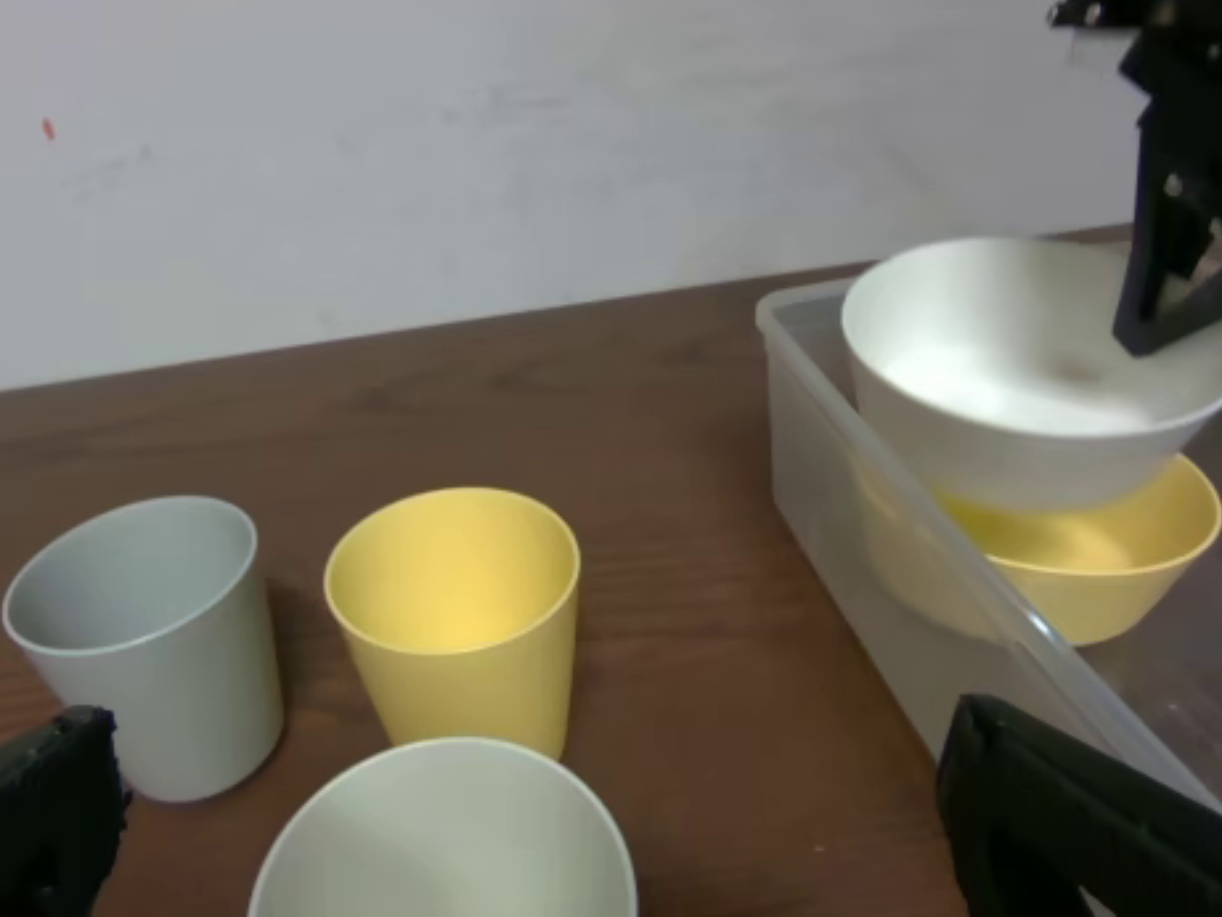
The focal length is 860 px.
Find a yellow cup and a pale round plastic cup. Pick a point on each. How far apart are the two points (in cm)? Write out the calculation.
Yellow cup: pixel (449, 576), depth: about 30.0 cm
Pale round plastic cup: pixel (457, 828), depth: about 21.2 cm
Gap in the image plane: about 5.0 cm
Depth gap = 30.0 - 21.2 = 8.8 cm
Distance = sqrt(gap in the image plane^2 + depth gap^2) = sqrt(5.0^2 + 8.8^2) = 10.1 cm
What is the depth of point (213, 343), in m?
0.58
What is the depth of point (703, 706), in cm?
30.6
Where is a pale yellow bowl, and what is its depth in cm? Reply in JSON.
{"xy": [1109, 589], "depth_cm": 27.6}
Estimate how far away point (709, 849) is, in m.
0.26
